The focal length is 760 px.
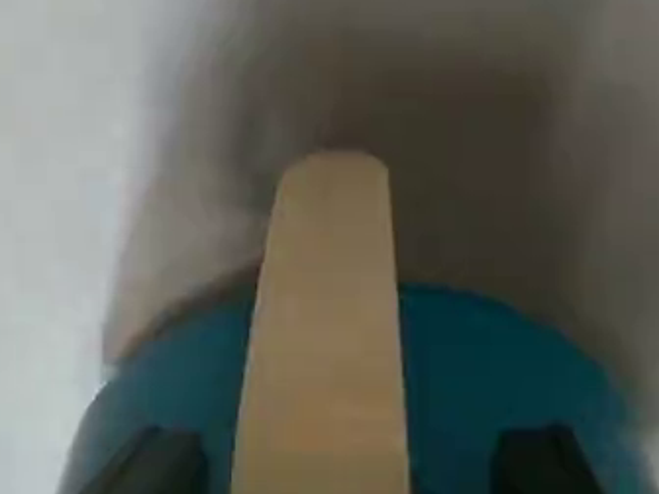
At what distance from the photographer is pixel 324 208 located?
0.196 m

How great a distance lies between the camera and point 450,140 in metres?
0.236

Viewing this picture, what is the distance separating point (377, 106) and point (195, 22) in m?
0.058

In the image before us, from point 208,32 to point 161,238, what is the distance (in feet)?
0.254

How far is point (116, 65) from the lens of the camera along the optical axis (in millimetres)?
225

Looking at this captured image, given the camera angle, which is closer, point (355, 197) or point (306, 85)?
point (355, 197)

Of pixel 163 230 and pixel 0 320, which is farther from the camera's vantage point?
pixel 0 320

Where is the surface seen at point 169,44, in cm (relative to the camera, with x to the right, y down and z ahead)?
(-4.5, -5.9, 22.0)

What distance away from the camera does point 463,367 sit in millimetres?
229

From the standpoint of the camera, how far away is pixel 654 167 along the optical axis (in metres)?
0.240

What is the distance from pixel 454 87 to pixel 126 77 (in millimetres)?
97

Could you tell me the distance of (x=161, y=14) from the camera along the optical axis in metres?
0.214

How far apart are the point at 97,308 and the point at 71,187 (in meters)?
0.053

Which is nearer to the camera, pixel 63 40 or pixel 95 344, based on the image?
pixel 63 40

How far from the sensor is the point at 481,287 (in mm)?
273

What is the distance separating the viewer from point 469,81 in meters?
0.223

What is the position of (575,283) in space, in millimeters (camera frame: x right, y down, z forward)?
(90, 13, 271)
